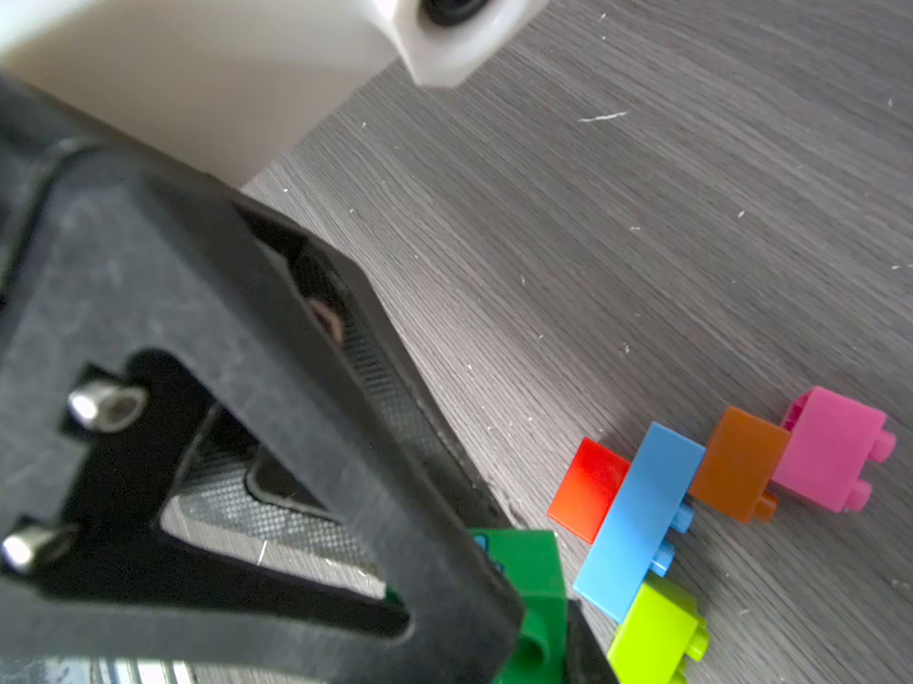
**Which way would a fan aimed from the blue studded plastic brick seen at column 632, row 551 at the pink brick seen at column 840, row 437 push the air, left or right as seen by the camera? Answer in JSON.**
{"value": "right"}

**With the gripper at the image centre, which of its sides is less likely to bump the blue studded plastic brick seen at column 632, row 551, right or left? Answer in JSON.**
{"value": "left"}

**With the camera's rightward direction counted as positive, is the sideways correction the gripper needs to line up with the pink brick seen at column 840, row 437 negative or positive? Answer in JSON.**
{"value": "positive"}

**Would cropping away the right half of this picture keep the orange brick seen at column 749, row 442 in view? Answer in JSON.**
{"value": "no"}

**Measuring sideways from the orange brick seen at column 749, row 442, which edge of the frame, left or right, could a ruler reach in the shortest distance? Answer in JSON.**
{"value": "right"}

